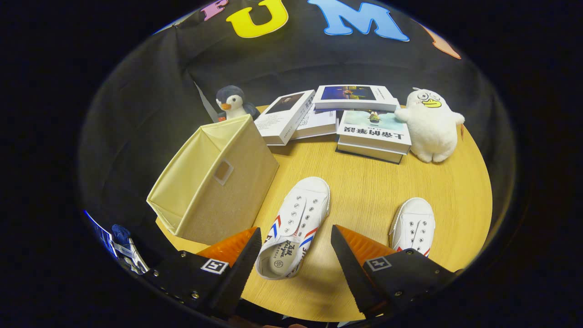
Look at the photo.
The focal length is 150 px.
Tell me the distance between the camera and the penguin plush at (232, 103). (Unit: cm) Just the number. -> 41.3
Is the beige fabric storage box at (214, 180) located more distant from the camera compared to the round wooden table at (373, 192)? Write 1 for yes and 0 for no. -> 0
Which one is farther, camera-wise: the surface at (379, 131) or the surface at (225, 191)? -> surface at (379, 131)
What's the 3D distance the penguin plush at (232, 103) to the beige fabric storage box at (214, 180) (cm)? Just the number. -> 35.5
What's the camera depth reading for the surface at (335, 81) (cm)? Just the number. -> 54.7
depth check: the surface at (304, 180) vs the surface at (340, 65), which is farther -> surface at (340, 65)
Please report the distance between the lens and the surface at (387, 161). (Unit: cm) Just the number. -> 30.9
